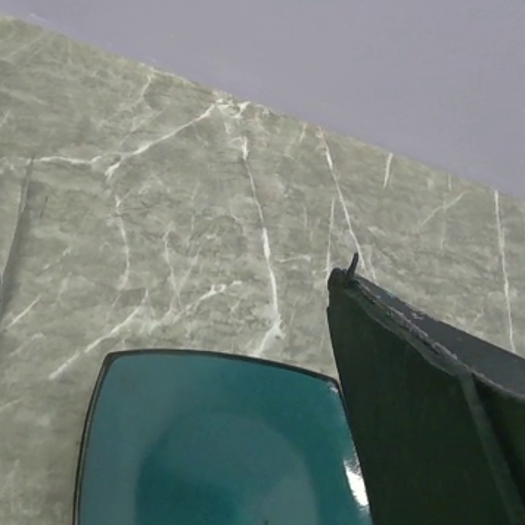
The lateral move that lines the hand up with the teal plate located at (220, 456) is 1in right.
